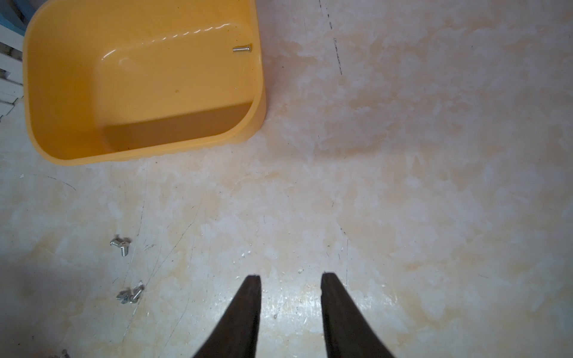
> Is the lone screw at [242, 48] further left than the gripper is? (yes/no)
Yes
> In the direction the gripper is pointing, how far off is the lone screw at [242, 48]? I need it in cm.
Something like 22.2 centimetres.
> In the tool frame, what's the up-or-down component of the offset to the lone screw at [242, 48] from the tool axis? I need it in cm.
Just 10.9 centimetres up.
